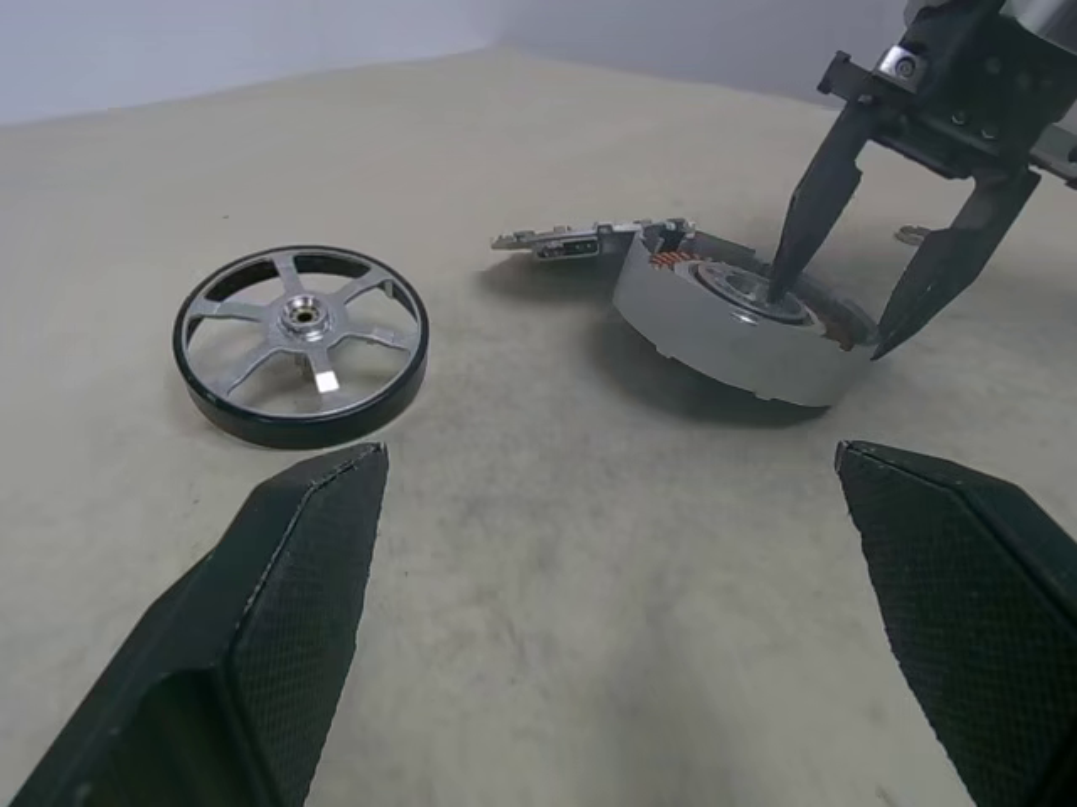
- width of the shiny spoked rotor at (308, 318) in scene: 7.9 cm
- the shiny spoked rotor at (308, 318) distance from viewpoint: 22.4 cm
